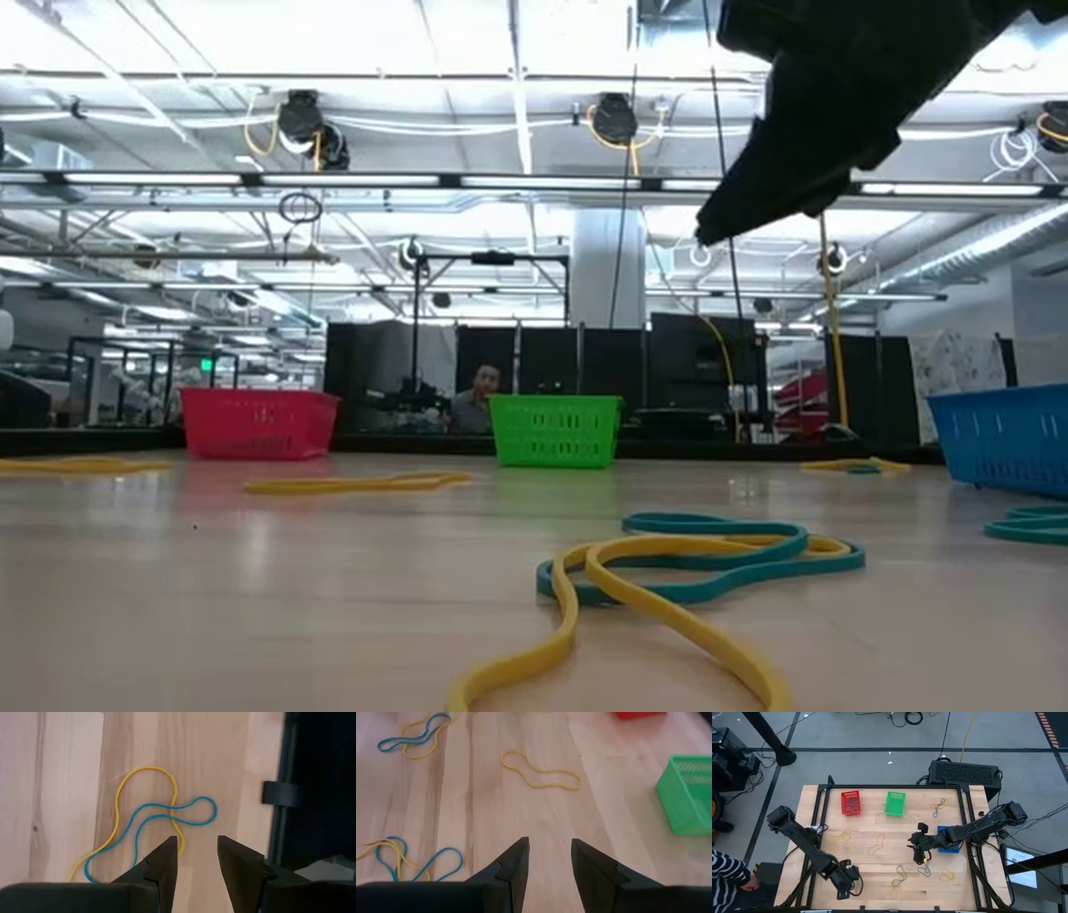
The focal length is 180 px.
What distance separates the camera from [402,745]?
1.038 feet

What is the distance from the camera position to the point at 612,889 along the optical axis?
6.2cm

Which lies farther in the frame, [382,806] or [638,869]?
[382,806]

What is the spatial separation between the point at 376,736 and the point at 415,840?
23.4cm

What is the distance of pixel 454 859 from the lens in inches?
9.04

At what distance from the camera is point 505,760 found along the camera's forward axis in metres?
0.311

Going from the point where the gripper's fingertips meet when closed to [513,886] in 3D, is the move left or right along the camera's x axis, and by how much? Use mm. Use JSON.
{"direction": "left", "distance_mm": 18}

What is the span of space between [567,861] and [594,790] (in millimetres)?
126

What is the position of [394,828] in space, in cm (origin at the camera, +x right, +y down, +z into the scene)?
(-19.4, 2.1, 24.5)

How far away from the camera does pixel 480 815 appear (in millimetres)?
260

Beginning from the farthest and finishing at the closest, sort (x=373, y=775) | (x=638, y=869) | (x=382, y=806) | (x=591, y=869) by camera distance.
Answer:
(x=373, y=775) > (x=382, y=806) > (x=638, y=869) > (x=591, y=869)

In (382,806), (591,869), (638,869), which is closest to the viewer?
(591,869)

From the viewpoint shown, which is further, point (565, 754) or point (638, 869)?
point (565, 754)

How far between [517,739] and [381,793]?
237mm

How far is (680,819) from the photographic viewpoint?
24.1 centimetres

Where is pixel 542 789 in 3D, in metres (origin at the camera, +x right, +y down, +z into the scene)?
(0.012, -0.038, 0.287)

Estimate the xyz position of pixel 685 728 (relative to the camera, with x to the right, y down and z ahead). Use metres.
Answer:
(0.317, -0.177, 0.374)

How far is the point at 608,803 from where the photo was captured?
280 mm

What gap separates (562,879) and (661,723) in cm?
38.8

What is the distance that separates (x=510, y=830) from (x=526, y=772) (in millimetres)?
107

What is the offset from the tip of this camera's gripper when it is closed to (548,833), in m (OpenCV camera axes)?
(0.008, 0.010, 0.143)

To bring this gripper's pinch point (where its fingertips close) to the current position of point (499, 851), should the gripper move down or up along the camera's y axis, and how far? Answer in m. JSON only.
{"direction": "down", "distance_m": 0.032}

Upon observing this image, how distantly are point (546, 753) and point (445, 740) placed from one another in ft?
0.615

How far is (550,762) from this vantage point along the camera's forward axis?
0.313 m

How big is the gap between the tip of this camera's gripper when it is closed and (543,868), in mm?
131

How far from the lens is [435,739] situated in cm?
32.6
